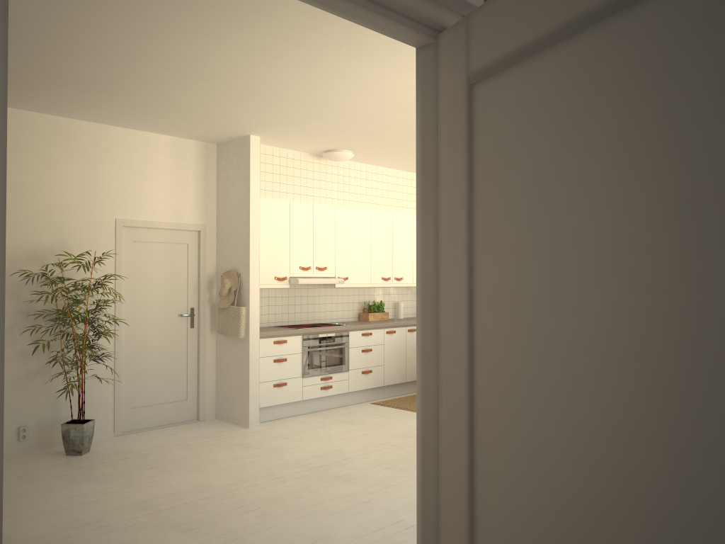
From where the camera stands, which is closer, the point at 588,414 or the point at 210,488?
the point at 588,414

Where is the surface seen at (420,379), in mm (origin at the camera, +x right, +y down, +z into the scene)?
(126, 242, 1358)

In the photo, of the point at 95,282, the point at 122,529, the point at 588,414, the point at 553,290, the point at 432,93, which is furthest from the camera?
the point at 95,282

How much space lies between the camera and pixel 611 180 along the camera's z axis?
2.89ft

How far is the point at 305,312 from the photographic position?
7497mm

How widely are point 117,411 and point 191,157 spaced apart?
2593 millimetres

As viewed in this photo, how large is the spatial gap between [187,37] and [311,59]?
80cm

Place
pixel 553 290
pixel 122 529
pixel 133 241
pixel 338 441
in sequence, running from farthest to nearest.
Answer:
pixel 133 241
pixel 338 441
pixel 122 529
pixel 553 290

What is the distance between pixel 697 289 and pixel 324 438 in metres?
5.30

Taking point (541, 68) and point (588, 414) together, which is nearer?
point (588, 414)

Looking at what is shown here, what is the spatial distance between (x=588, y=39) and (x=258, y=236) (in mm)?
5535

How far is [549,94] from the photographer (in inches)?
39.4

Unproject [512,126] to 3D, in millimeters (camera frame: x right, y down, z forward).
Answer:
(260, -244, 1087)

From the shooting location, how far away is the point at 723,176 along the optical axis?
0.73m

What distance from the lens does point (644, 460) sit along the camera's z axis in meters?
0.82

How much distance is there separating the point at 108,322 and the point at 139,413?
1227mm

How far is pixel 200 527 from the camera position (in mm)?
3703

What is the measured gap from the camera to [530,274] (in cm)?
104

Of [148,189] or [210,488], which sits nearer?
[210,488]

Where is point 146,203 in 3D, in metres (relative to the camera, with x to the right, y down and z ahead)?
(-2.09, -0.62, 6.10)

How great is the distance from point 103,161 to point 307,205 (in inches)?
87.5

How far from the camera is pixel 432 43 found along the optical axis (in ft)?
4.42

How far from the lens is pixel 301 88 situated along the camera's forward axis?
472 cm
